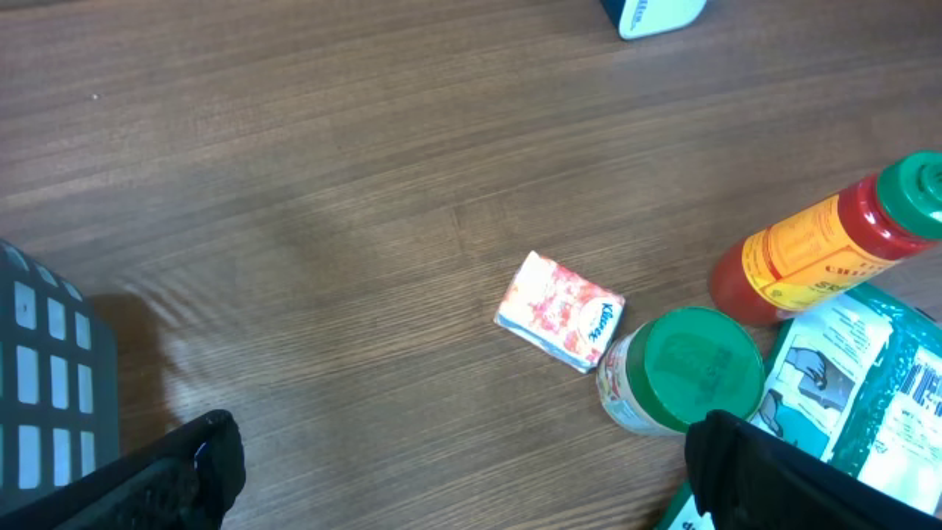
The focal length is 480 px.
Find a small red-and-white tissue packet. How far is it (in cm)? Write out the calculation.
Position in the image: (557, 309)
Endpoints: (509, 286), (610, 338)
Span in pixels = sqrt((610 - 509)^2 + (338 - 286)^2) = 114 px
Physical span ≈ 7.4 cm
Depth = focal length * physical span / span in pixels = 480 * 7.4 / 114 = 31.2 cm
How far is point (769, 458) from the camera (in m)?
0.074
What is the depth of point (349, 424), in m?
0.307
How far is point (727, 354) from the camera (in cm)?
25.3
